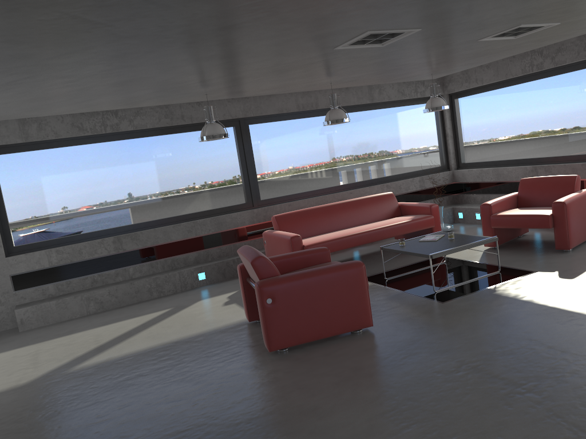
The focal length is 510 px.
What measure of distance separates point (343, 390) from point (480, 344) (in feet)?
4.08

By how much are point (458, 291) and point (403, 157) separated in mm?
4633

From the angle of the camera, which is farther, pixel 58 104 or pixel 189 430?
pixel 58 104

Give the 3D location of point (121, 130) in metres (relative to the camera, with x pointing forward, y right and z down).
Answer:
(7.38, -2.50, -1.29)

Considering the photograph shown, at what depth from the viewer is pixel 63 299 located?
22.5 ft

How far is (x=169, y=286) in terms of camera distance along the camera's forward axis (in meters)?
7.46

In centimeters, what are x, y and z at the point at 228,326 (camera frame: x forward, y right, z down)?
(555, -71, 117)

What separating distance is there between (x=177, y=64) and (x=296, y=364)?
2.74 meters

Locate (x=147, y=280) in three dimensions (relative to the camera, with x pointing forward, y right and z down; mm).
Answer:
(7326, -2102, 880)

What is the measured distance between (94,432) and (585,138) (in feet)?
25.1

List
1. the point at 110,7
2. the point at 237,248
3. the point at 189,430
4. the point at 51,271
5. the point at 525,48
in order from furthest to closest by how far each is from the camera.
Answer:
the point at 237,248, the point at 51,271, the point at 525,48, the point at 189,430, the point at 110,7

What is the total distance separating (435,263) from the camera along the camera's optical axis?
22.6 ft

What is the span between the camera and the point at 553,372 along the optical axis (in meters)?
3.47

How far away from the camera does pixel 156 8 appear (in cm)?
281

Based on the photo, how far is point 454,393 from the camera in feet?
11.2

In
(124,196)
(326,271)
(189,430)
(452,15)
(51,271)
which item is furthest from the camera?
(124,196)

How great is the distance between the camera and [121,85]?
4867mm

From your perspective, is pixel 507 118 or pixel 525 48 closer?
pixel 525 48

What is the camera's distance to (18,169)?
274 inches

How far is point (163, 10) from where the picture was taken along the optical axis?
2848 millimetres

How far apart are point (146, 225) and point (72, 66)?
411cm

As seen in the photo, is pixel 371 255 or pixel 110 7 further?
pixel 371 255

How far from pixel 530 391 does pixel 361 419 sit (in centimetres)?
110
